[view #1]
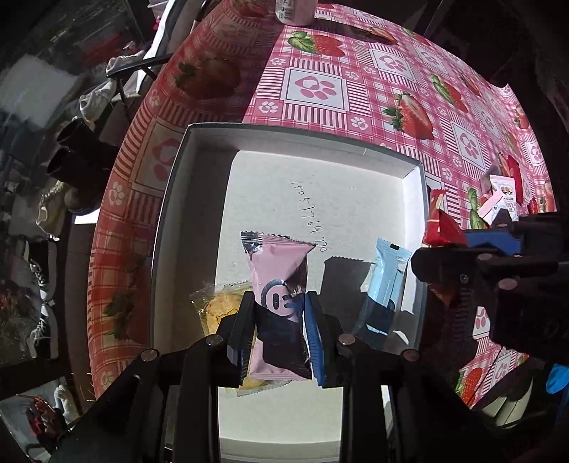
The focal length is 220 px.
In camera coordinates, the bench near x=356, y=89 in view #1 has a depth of 0.217 meters.
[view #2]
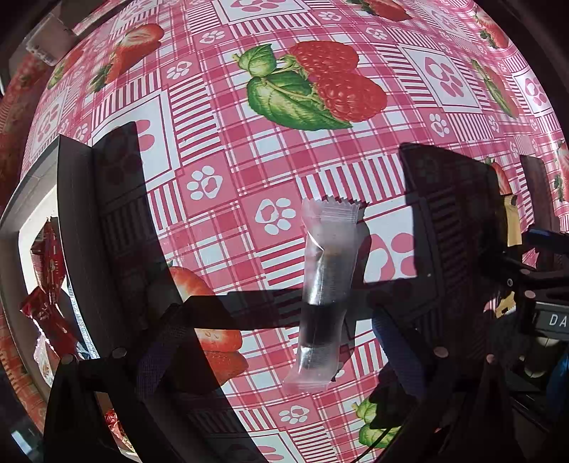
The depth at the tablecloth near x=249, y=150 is 0.189 meters.
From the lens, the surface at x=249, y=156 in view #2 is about 0.189 meters away.
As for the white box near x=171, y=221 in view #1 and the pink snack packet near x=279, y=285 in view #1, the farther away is the white box.
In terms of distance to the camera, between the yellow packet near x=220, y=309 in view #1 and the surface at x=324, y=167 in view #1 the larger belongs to the surface at x=324, y=167 in view #1.
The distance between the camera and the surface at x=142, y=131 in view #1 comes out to 0.148 meters.
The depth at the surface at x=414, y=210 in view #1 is 0.179 meters.
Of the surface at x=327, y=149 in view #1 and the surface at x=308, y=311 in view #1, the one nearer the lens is the surface at x=308, y=311 in view #1.
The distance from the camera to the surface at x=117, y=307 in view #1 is 0.138 meters.
